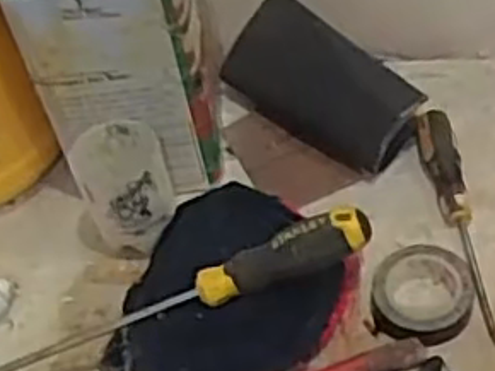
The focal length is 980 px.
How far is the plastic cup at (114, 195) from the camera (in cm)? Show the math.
Opposite edges: (97, 124), (149, 252)
Real size ≈ 9.2 cm
Size in pixels = √((149 − 97)² + (252 − 124)²) = 138 px
Distance = focal length × real size ÷ size in pixels = 980 × 9.2 ÷ 138 = 65.3 cm
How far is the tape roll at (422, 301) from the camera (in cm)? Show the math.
Opposite edges: (369, 294), (475, 294)
Real size ≈ 6.7 cm
Size in pixels = 475 − 369 = 106 px
Distance = focal length × real size ÷ size in pixels = 980 × 6.7 ÷ 106 = 61.9 cm
